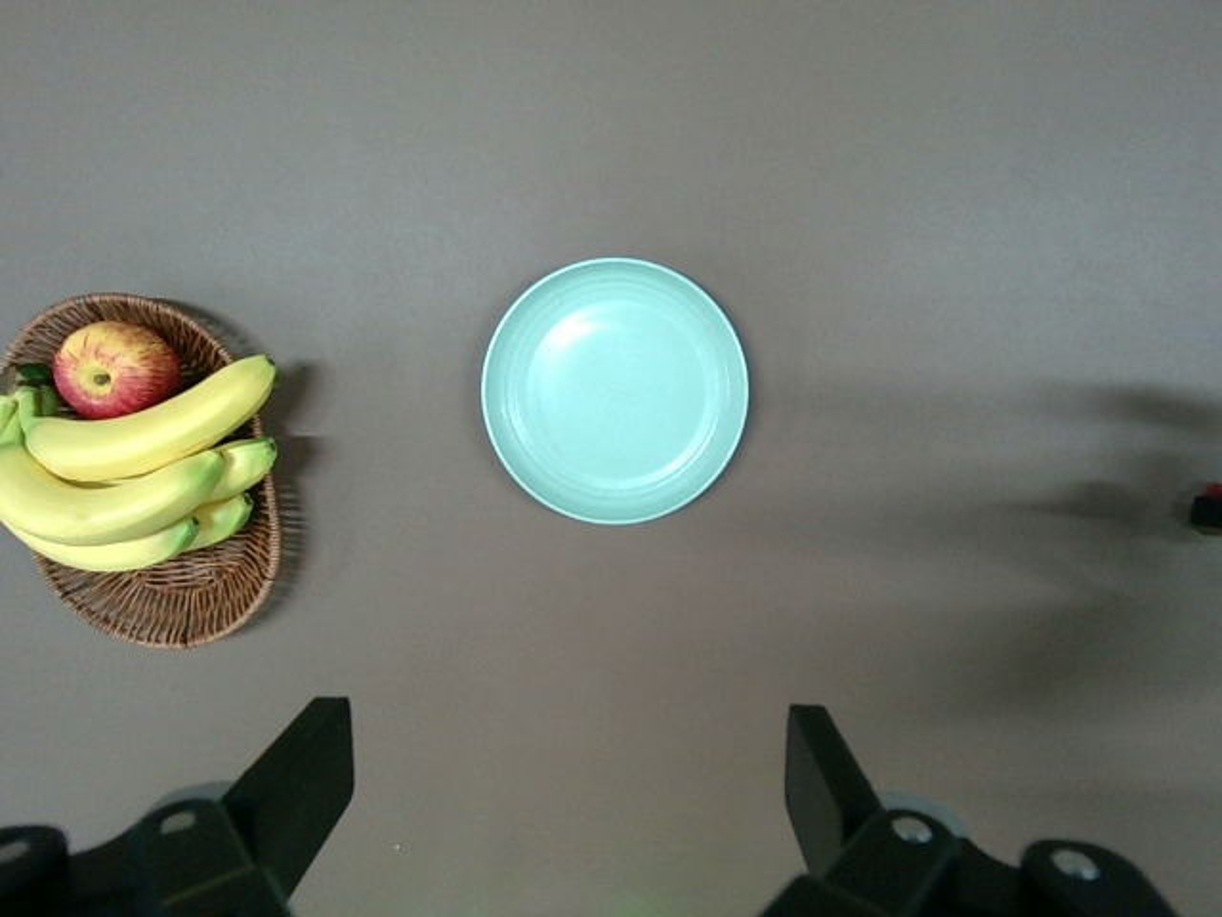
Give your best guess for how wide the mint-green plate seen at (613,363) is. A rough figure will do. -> Somewhere near 8 inches.
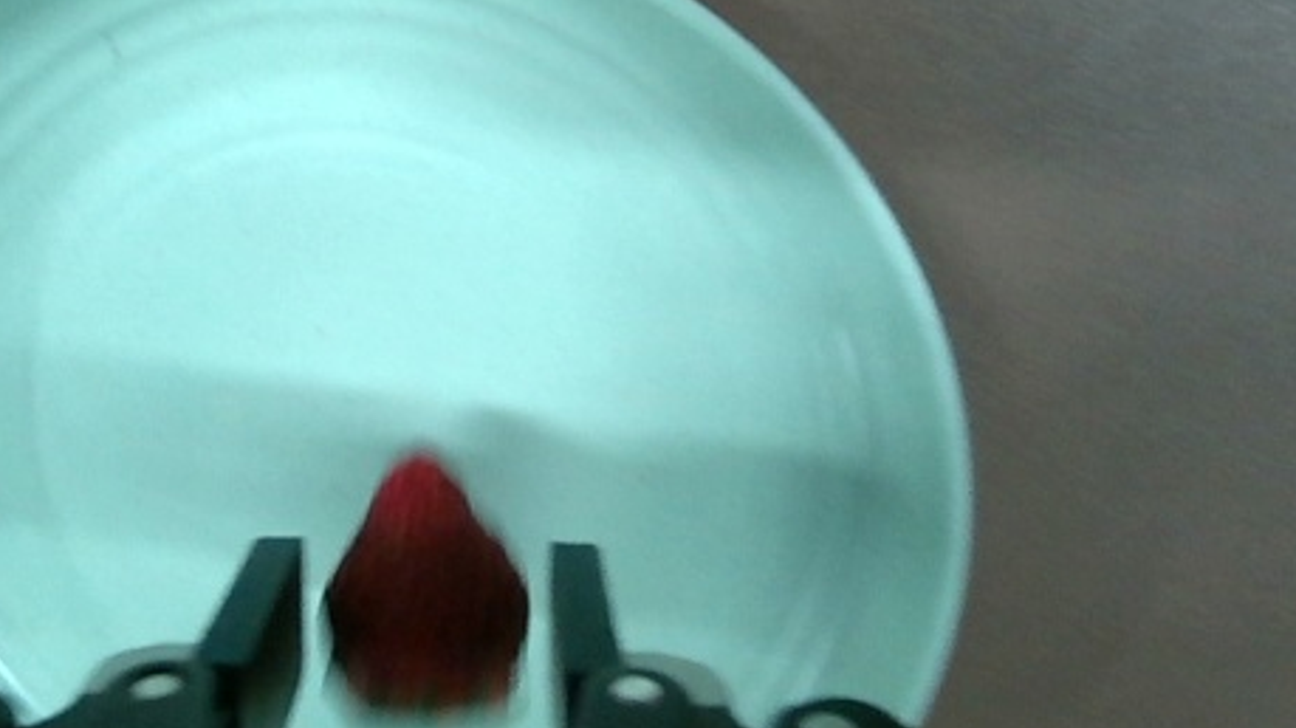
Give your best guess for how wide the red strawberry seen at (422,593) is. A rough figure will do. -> Somewhere near 1 inch.
